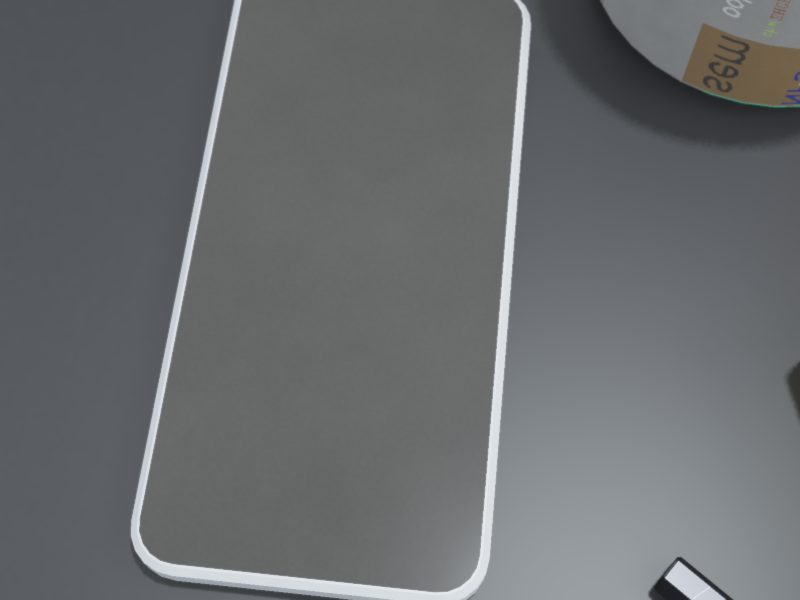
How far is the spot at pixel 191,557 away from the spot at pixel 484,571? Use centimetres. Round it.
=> 6 centimeters
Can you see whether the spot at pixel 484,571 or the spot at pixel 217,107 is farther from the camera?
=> the spot at pixel 217,107
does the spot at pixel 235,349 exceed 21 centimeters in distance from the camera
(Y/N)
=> Y
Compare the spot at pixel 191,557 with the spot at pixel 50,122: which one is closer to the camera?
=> the spot at pixel 191,557
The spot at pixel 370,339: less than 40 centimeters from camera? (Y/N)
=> Y
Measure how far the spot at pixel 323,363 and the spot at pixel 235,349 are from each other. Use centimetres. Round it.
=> 2 centimeters
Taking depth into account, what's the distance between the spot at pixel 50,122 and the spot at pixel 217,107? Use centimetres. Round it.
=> 4 centimeters
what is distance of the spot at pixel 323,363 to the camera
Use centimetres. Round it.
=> 26 centimeters
